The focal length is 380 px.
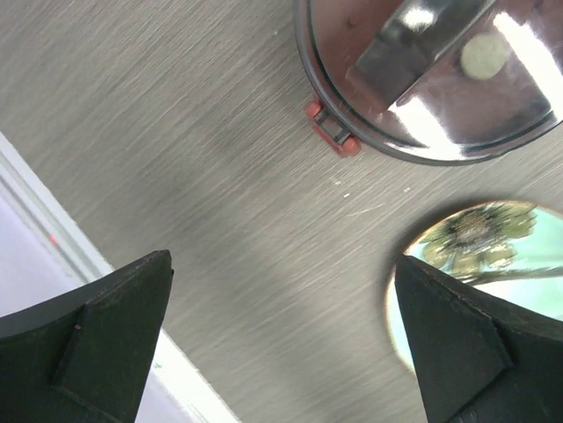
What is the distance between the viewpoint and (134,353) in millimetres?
114

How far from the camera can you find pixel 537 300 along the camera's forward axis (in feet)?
1.11

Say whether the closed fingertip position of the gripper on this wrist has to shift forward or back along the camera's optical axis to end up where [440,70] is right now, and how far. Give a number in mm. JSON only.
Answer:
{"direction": "forward", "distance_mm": 27}

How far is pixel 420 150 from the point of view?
0.18 meters

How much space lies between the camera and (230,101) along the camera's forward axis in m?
0.36

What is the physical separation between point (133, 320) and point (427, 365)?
90mm

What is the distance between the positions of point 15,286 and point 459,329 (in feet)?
1.44

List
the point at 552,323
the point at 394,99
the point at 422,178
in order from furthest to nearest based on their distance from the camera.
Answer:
the point at 422,178 → the point at 394,99 → the point at 552,323

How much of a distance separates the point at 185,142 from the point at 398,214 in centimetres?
21.7

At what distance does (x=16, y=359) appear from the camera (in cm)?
6.5

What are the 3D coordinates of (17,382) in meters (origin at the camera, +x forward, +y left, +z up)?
(0.066, 0.046, -0.029)

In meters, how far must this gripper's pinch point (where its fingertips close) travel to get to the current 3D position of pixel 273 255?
0.23

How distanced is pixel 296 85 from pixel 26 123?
0.28 metres

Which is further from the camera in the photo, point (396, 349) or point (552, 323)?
point (396, 349)

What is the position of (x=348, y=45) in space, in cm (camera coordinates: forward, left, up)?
(17.2, -3.1, 7.5)

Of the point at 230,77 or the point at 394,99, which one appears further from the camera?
the point at 230,77

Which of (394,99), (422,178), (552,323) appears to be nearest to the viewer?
(552,323)

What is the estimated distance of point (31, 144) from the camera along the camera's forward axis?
0.40 meters

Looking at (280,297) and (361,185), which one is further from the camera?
(280,297)

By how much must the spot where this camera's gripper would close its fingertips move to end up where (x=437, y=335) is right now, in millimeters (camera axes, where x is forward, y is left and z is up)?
(-43, -44, -16)

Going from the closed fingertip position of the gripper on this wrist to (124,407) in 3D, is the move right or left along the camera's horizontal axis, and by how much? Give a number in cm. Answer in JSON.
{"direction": "left", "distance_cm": 4.5}

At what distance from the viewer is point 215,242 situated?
0.39 metres

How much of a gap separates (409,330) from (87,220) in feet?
1.22

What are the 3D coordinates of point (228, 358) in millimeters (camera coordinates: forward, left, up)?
(410, 57, -158)

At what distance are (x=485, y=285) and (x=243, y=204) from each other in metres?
0.24

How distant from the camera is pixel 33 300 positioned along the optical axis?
40.0 centimetres

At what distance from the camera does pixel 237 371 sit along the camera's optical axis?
411 millimetres
